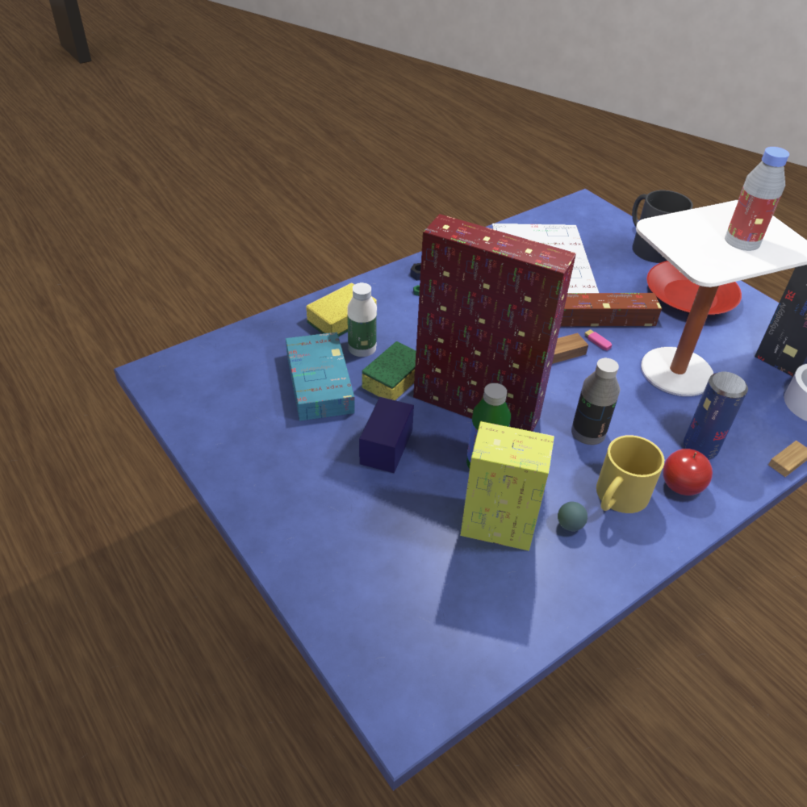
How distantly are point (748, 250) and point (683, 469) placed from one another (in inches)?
12.69

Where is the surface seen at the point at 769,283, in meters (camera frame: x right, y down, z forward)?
(1.218, -0.399, 2.593)

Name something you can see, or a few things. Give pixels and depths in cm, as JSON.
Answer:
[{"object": "bottle", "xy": [758, 201], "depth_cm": 104.6}, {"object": "ball", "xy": [572, 516], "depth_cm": 103.3}]

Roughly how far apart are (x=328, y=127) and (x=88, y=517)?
2113 millimetres

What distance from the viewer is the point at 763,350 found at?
1.319 m

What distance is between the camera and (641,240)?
4.997 feet

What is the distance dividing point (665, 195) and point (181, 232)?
1.749 m

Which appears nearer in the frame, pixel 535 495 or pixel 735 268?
pixel 535 495

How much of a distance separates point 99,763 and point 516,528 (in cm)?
95.6

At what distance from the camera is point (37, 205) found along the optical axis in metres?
2.792

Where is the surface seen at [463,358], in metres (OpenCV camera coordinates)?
(0.087, -0.065, 1.134)

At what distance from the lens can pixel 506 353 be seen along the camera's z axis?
109.1cm

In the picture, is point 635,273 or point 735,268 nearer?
point 735,268

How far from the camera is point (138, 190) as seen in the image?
2887mm

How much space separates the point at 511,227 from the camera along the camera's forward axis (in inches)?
61.63

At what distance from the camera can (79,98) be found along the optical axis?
3.440 metres

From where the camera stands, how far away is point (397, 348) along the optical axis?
1.264 m

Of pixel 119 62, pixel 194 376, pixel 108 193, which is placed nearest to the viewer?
pixel 194 376
